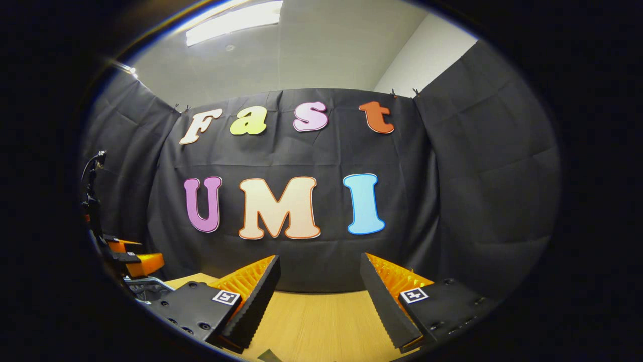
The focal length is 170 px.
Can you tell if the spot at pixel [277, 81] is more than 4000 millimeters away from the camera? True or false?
false
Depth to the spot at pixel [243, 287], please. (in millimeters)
That's 82 millimeters.
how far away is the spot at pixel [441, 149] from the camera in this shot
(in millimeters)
Somewhere near 699 millimeters.
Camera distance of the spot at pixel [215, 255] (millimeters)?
Maybe 592 millimeters.
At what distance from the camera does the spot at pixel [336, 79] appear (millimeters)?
It's 1739 millimeters away.
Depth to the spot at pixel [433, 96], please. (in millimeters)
678 millimeters.
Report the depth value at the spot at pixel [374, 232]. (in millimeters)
Looks like 665 millimeters.
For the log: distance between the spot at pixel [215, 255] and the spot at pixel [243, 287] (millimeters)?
They're about 759 millimeters apart.
